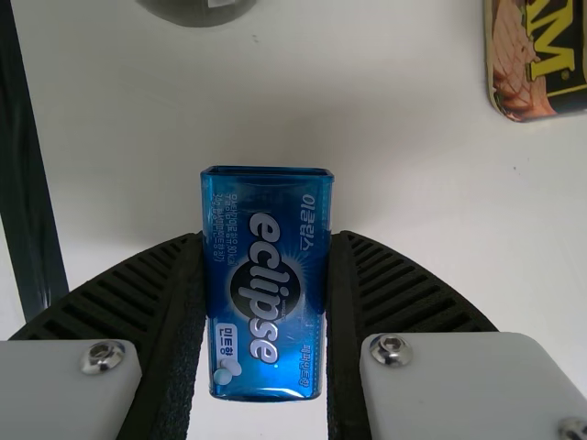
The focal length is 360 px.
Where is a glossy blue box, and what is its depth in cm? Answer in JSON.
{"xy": [266, 214], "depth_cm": 10.3}
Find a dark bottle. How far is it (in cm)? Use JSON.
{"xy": [184, 13], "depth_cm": 13.3}
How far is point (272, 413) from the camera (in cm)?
16.3
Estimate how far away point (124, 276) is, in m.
0.092
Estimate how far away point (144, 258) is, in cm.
10.0
